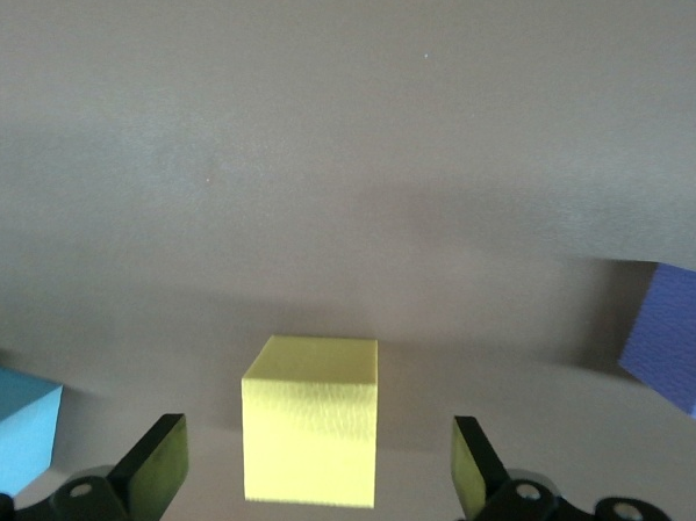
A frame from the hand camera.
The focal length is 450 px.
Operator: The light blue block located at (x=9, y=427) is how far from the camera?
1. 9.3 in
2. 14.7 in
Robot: 1
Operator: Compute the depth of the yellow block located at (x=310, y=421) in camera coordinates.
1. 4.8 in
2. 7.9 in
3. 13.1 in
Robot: 2
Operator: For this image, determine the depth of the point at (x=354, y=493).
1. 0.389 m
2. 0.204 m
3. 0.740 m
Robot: 2
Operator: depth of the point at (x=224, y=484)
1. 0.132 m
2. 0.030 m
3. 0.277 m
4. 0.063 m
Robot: 3
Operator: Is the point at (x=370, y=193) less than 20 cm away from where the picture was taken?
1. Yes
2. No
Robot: 2
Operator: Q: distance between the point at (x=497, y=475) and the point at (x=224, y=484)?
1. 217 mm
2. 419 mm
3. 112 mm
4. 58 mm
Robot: 1
